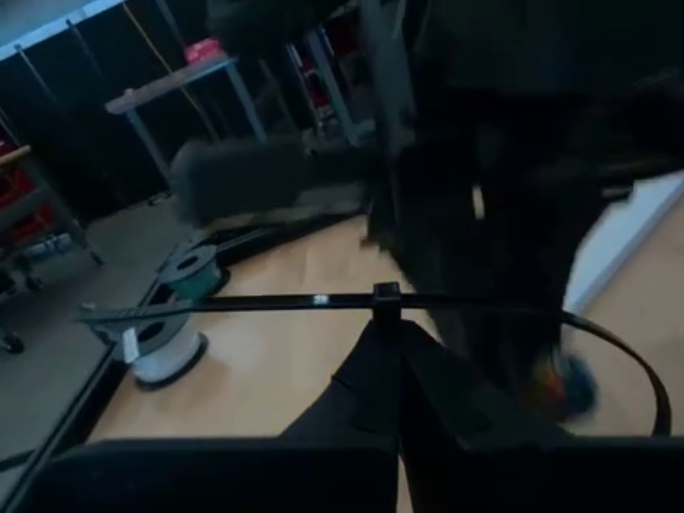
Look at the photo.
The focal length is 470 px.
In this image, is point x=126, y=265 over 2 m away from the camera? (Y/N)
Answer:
Y
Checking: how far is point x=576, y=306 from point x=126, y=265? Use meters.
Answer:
3.34 m
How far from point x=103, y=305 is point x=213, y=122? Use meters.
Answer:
1.41 m
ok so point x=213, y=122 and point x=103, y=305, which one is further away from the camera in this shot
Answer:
point x=213, y=122
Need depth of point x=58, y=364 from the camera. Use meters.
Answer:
2.33 m
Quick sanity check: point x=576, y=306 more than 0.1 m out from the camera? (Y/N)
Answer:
Y
